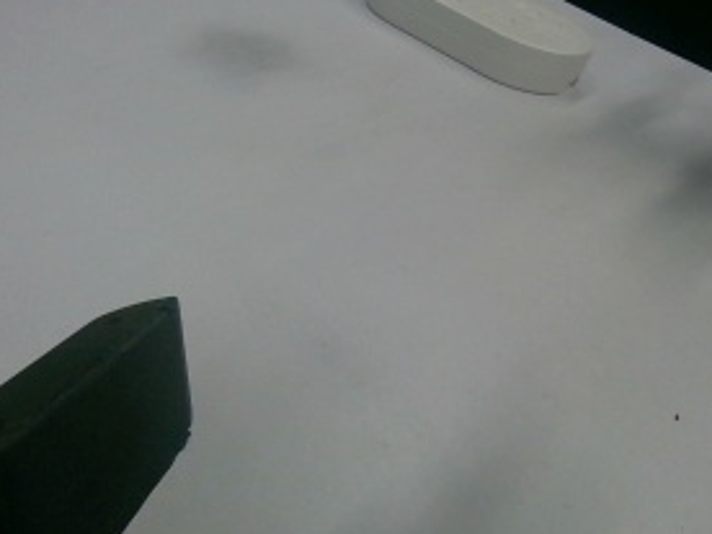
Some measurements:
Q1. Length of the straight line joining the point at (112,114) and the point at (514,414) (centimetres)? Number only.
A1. 21.3

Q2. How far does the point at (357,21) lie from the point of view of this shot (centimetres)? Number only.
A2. 39.5

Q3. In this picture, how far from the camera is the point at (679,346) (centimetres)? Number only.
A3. 22.2

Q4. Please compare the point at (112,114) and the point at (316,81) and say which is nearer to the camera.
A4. point at (112,114)

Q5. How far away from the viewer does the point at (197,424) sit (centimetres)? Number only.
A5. 16.2

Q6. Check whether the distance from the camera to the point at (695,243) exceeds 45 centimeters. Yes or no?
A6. no

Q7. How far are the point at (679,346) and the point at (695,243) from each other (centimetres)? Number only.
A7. 8.8

